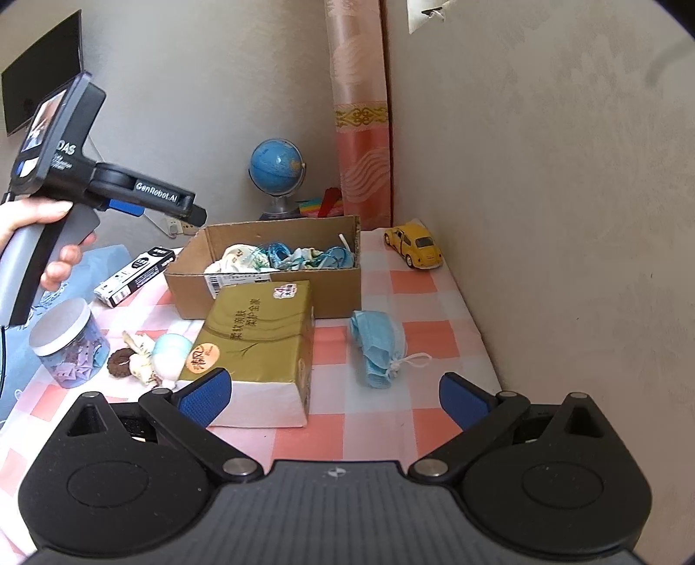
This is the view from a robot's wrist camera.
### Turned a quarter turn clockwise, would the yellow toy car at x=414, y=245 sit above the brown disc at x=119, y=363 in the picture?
no

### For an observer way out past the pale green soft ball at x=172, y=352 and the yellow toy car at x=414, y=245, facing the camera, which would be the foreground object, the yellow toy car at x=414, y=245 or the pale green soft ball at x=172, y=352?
the yellow toy car

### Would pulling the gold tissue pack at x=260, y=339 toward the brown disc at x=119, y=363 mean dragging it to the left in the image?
yes

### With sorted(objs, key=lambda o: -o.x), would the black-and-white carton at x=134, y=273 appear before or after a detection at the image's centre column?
after

